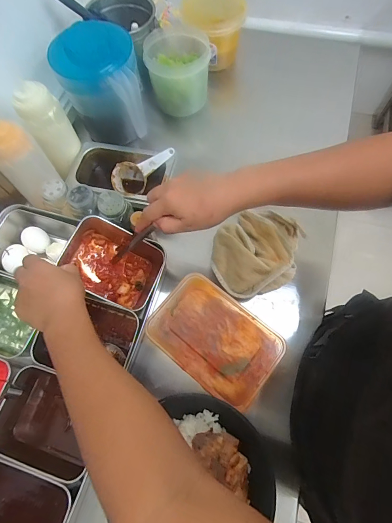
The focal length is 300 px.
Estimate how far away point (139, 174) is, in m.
0.50
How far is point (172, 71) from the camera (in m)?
0.56
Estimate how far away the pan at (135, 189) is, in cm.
53.8
